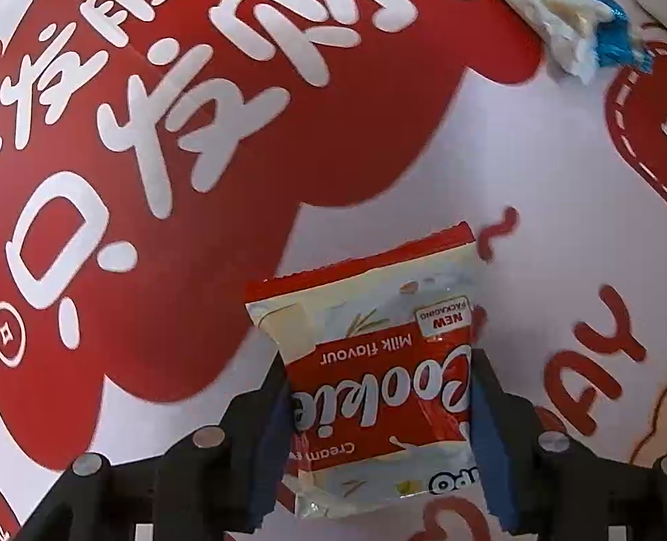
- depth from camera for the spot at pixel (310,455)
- The depth is 103 mm.
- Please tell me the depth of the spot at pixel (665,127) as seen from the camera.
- The camera is 130 mm from the spot at pixel (665,127).
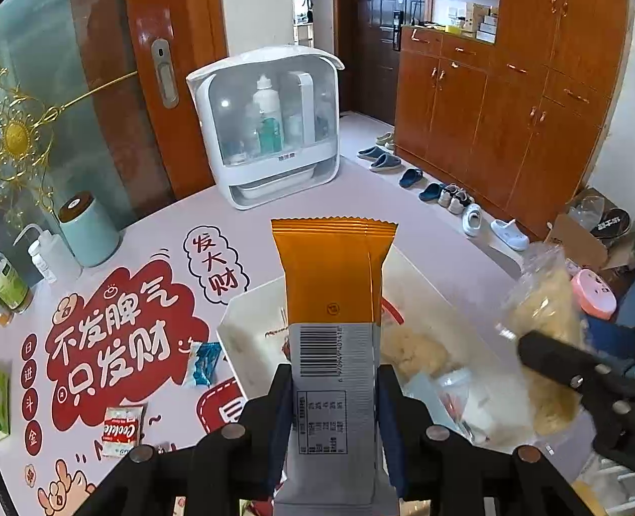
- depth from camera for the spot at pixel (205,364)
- The depth is 355 mm.
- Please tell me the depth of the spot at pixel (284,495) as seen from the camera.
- The camera is 93 mm from the spot at pixel (284,495).
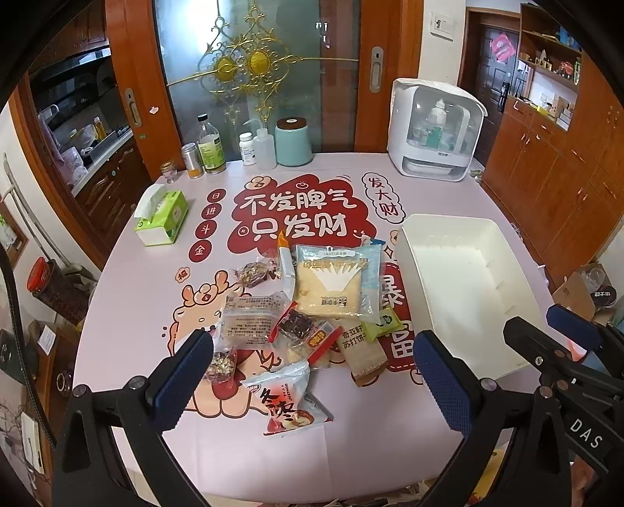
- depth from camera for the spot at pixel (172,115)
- The depth is 569 mm.
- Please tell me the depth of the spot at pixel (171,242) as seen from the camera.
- The camera is 494 mm from the spot at pixel (171,242).
